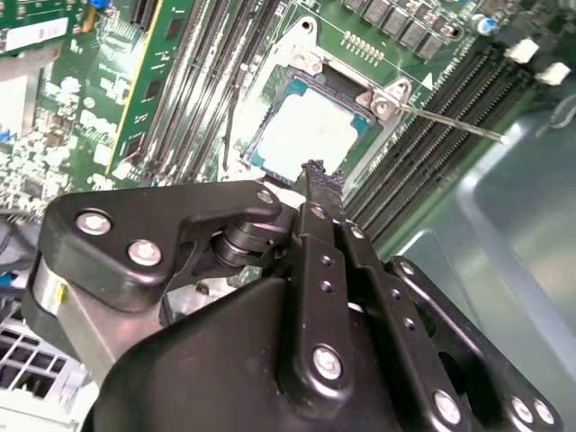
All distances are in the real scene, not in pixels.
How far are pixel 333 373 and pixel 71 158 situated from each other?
0.683 feet

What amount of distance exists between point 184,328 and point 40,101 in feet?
0.613

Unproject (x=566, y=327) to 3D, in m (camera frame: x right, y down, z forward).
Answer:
(0.101, 0.041, 0.127)

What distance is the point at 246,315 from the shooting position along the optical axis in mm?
72

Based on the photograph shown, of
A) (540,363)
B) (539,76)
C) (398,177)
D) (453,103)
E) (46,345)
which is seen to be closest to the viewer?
(540,363)

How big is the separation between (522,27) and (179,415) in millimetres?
184

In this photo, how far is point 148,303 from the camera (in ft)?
0.234

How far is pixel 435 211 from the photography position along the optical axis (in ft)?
0.714

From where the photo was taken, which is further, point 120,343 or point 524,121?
point 524,121

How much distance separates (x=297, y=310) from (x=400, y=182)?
15.6cm

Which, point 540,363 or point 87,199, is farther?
point 540,363

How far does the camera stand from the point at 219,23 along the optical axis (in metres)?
0.163

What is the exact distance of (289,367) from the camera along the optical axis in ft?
0.199

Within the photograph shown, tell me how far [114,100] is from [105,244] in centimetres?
14.9

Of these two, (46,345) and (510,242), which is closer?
(510,242)

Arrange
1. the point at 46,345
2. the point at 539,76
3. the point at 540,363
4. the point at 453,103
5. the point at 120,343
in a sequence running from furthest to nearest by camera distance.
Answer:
the point at 46,345 → the point at 453,103 → the point at 539,76 → the point at 540,363 → the point at 120,343

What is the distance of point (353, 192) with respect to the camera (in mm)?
214

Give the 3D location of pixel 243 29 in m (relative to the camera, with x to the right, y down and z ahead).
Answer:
(-0.020, -0.086, 0.165)

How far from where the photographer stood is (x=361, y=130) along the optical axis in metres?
0.188

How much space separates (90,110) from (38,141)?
4.1cm

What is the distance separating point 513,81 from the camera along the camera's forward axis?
0.566 feet

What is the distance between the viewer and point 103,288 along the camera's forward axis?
67 mm

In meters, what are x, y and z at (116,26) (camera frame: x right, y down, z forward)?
(-0.080, -0.089, 0.167)
